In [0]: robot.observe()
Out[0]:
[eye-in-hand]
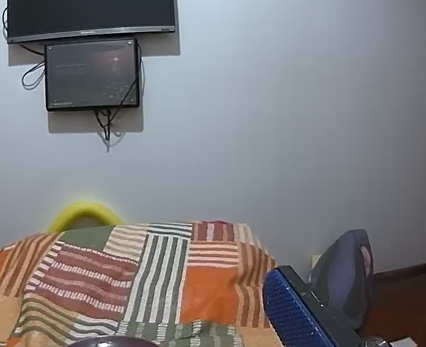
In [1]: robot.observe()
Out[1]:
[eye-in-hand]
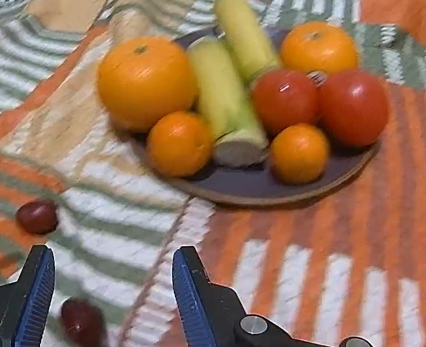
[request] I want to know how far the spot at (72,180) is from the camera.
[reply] 22 cm
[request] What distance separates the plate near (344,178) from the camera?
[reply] 20 cm
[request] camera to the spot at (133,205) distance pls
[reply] 21 cm
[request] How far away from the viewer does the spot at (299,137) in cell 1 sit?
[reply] 20 cm
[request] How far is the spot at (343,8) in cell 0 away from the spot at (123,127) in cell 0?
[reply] 123 cm
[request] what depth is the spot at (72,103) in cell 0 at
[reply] 135 cm
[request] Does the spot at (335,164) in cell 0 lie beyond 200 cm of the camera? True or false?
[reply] False
